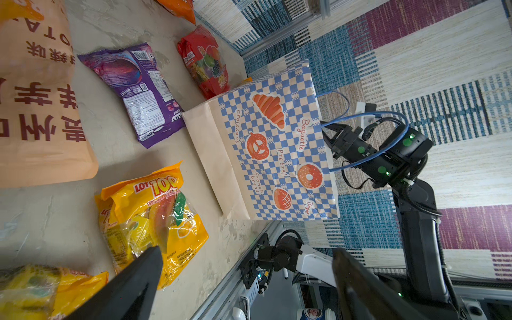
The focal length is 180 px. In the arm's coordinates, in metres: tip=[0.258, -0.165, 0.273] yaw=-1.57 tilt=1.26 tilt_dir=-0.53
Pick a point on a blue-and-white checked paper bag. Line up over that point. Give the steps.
Blue-and-white checked paper bag: pixel (278, 157)
Spot straight below the gripper: (60, 260)
Gap right in the image ≈ 0.214 m
Gap up in the image ≈ 0.168 m
Image right, in the arm's axes = (cos(yaw), sin(yaw)) = (cos(-1.57), sin(-1.57)) = (0.001, -1.000)
Image up, in the arm's axes = (-sin(yaw), cos(yaw)) = (1.000, 0.001)
Move = gap right × image right + gap up × image up = 0.214 × (0.001, -1.000) + 0.168 × (1.000, 0.001) = (0.168, -0.214) m
Target = tip + move = (0.258, -0.165) + (0.168, -0.214) = (0.426, -0.379) m
Distance to move = √(0.168² + (-0.214)²) = 0.272 m
Lined up before moving (within 0.02 m)? 0.272 ≥ 0.02, so no
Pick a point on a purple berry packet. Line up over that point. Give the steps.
Purple berry packet: pixel (127, 68)
Spot straight below the gripper: (60, 260)
Gap right in the image ≈ -0.025 m, after correcting for the viewing angle (in raw pixels, the point is right of the landing spot)
Gap up in the image ≈ 0.270 m
Image right, in the arm's axes = (cos(yaw), sin(yaw)) = (cos(-1.57), sin(-1.57)) = (0.001, -1.000)
Image up, in the arm's axes = (-sin(yaw), cos(yaw)) = (1.000, 0.001)
Move = gap right × image right + gap up × image up = -0.025 × (0.001, -1.000) + 0.270 × (1.000, 0.001) = (0.270, 0.025) m
Target = tip + move = (0.258, -0.165) + (0.270, 0.025) = (0.528, -0.140) m
Distance to move = √(0.270² + 0.025²) = 0.271 m
Lined up before moving (within 0.02 m)? 0.271 ≥ 0.02, so no
